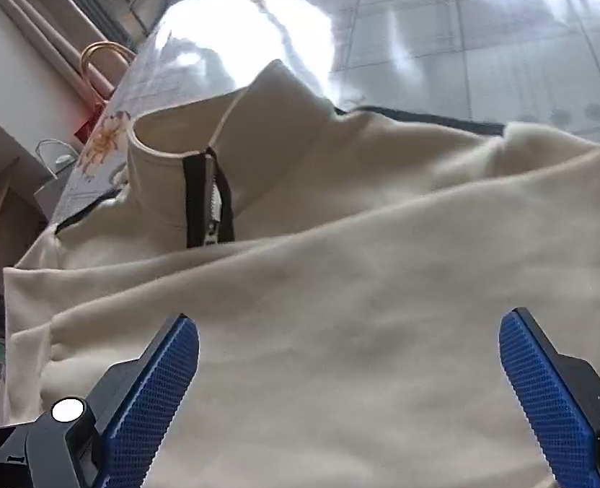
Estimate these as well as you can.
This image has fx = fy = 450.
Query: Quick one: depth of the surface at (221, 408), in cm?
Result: ~23.6cm
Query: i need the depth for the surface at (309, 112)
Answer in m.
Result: ~0.285m
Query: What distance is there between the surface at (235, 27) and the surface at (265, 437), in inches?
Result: ~17.4in
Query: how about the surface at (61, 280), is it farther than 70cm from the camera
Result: nope
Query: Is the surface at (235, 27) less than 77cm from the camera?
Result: yep
